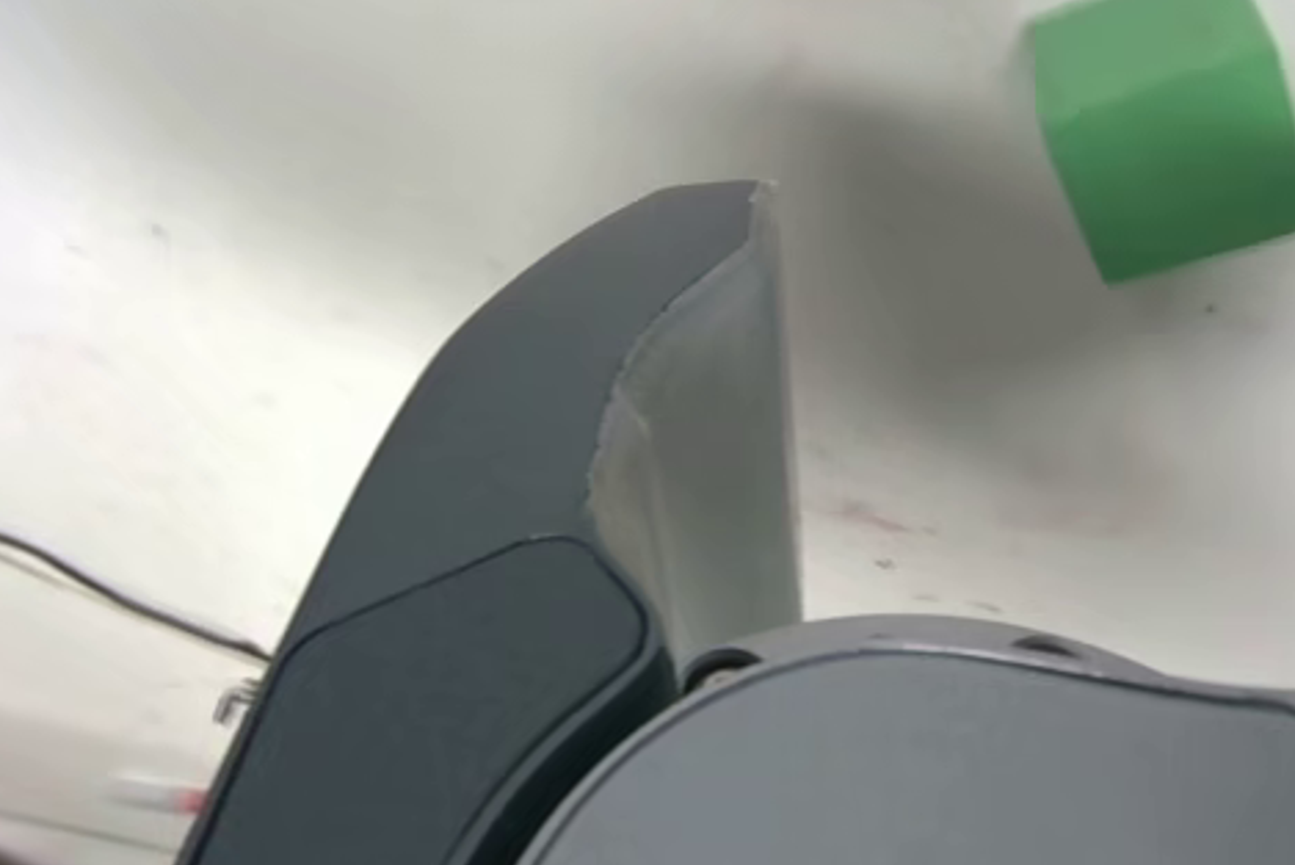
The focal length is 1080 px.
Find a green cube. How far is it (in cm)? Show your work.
Pixel: (1161, 84)
Edge pixels: (1054, 157), (1284, 80)
Apparent size = √((1284 - 1054)² + (157 - 80)²) = 243 px
Real size ≈ 3.8 cm
Depth = focal length · real size / apparent size = 1080 · 3.8 / 243 = 16.9 cm
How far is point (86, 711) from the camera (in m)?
0.47
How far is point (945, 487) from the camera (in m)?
0.31
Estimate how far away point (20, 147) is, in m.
0.27
